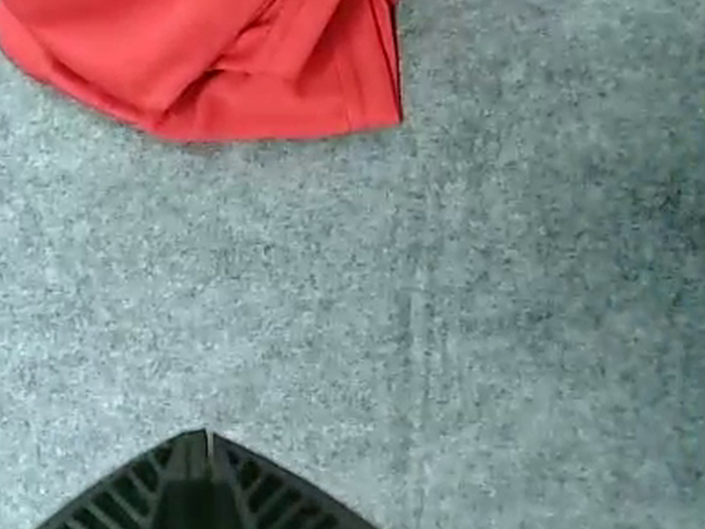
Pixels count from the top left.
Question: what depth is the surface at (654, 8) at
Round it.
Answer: Around 28 cm.

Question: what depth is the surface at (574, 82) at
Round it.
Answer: Around 28 cm.

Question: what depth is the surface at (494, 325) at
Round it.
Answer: Around 27 cm.

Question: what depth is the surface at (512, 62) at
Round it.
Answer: Around 28 cm.

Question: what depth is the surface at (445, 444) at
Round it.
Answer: Around 27 cm.

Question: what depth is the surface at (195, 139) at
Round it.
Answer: Around 30 cm.

